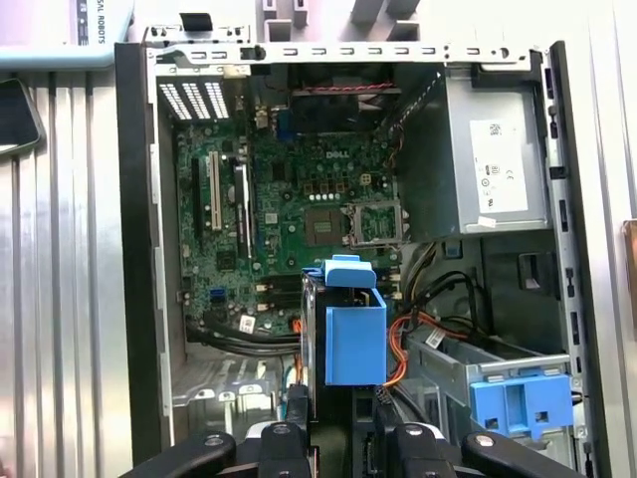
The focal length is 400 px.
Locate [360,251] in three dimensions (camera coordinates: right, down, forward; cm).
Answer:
(4.8, 0.9, 45.3)

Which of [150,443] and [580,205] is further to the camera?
[580,205]

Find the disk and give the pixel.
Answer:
(352, 339)

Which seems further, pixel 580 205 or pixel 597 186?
pixel 597 186

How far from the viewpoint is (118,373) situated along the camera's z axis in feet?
1.406

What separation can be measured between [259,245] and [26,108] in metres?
0.299

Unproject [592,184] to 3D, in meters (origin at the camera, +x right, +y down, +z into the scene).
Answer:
(0.358, -0.077, 0.508)

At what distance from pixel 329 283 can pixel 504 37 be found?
0.527m

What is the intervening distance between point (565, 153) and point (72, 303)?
0.507m

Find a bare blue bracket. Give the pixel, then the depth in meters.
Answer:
(521,397), 0.308 meters

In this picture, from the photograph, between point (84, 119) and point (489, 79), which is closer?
point (489, 79)

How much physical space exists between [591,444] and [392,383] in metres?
0.162

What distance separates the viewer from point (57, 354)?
0.425 meters

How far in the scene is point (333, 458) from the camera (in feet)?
0.448

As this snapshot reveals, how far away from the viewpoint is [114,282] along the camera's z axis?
0.433m

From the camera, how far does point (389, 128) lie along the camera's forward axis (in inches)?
18.15

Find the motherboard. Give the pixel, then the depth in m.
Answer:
(288, 209), 0.447 m

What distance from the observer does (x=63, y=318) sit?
0.427 meters

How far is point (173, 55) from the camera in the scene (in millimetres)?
299

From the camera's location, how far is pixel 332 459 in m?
0.136
